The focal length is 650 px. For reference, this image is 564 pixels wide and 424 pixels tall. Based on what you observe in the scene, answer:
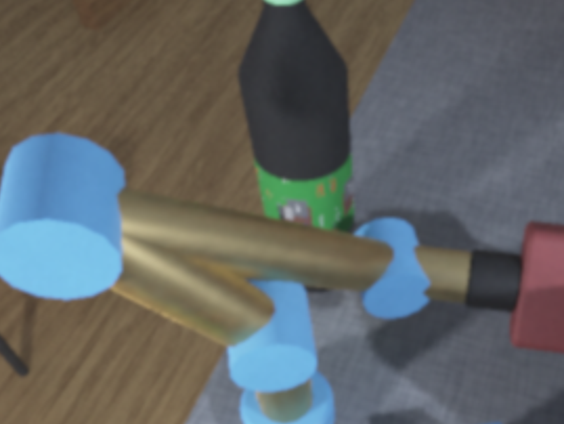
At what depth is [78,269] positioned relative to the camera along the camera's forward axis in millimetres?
376

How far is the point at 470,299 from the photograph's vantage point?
1.765 feet

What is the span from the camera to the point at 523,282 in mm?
522

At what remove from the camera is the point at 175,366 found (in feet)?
5.637

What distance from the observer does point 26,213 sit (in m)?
0.355

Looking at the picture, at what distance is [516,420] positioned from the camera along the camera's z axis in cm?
55.0
